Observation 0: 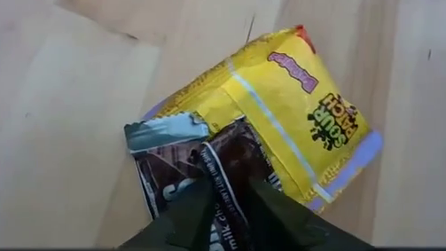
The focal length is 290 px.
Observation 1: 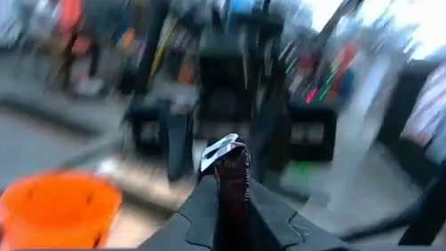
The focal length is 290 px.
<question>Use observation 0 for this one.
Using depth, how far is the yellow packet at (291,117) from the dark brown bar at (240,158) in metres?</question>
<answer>0.024</answer>
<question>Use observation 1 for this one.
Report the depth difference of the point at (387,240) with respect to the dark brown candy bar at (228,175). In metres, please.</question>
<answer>0.476</answer>
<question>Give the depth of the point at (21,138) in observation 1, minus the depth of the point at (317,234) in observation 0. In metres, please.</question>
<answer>2.555</answer>
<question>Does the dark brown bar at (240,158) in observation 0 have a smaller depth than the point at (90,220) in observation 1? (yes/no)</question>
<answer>yes</answer>
